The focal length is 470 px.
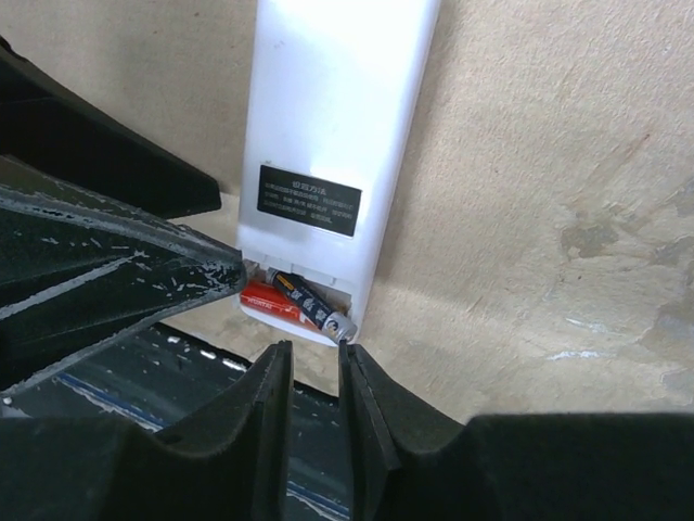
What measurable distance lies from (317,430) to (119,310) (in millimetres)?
122

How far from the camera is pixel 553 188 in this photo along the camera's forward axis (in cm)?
15.2

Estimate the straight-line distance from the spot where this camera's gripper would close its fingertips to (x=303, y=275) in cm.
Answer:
3.7

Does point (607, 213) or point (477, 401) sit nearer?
point (607, 213)

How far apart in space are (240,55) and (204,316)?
0.384 ft

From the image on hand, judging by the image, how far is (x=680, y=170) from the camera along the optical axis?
140 millimetres

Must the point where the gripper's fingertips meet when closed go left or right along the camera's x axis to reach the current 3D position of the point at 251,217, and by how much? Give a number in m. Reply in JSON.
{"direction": "left", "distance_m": 0.025}

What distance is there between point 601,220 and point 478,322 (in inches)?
2.12

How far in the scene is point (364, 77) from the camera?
0.139 metres

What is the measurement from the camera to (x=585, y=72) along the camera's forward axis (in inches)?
5.41

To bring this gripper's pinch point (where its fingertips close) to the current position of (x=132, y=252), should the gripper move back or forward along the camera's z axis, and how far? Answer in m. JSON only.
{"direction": "back", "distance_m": 0.025}

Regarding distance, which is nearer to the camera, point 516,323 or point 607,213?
point 607,213

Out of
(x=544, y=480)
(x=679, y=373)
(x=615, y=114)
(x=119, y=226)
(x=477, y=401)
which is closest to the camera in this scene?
(x=544, y=480)

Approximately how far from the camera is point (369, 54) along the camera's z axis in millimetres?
136

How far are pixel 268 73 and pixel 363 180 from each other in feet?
0.149

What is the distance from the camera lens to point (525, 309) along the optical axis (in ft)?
0.557

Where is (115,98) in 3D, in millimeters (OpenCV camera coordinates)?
(-96, -67, 190)

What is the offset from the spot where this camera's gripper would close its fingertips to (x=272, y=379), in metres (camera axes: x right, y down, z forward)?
(-0.007, -0.001, -0.041)

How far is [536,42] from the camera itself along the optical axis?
139mm

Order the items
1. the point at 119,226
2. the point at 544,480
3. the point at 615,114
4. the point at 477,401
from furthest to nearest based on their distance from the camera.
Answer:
the point at 477,401 → the point at 615,114 → the point at 119,226 → the point at 544,480

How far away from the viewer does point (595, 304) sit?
0.529 ft

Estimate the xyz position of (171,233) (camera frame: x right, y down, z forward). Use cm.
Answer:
(-4.8, -0.7, 12.6)

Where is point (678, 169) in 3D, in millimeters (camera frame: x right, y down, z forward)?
(95, -26, 140)

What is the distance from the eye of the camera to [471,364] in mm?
185

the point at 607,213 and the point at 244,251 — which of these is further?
the point at 244,251

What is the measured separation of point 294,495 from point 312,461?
0.024 metres

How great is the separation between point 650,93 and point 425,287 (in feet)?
0.295
